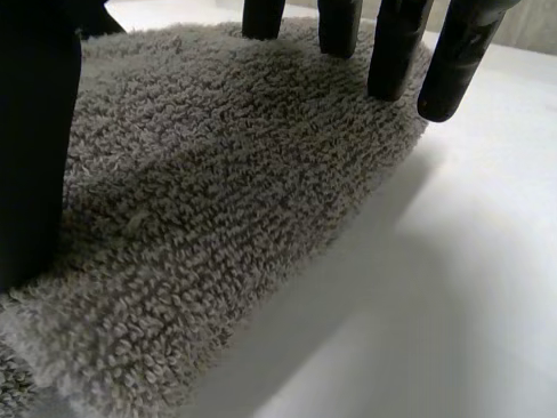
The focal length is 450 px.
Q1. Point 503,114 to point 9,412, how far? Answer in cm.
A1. 37.4 cm

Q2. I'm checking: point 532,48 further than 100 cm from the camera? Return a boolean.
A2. False

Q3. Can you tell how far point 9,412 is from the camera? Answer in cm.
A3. 12.0 cm

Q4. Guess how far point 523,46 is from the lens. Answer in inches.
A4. 23.6 in

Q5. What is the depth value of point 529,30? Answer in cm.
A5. 58.8 cm

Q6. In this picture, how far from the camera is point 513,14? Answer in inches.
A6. 23.4 in

